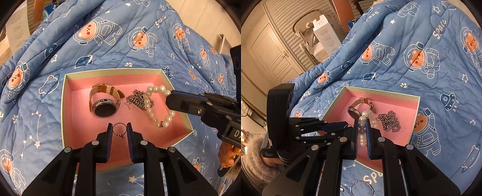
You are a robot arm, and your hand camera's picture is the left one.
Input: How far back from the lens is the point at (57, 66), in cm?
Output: Around 17.3 cm.
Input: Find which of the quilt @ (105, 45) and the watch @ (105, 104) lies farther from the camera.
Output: The farther one is the quilt.
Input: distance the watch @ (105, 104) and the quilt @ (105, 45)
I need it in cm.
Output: roughly 15.9 cm
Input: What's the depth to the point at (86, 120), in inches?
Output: I'd estimate 5.9 in.
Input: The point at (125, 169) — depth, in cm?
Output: The point at (125, 169) sits about 11.8 cm away.
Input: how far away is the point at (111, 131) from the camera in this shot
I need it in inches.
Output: Maybe 4.0 in.
